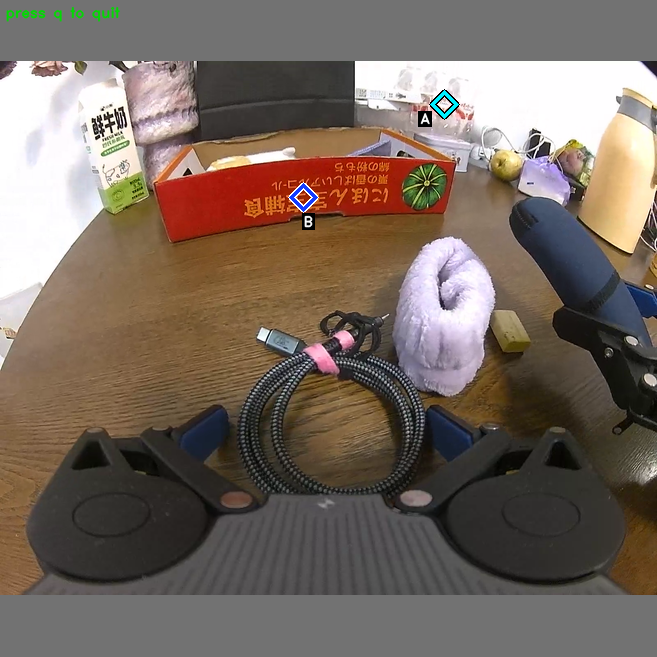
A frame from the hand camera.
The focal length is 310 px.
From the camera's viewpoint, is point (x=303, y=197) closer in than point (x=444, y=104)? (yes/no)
Yes
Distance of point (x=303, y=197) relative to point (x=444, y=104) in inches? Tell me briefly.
Close to 18.1 inches.
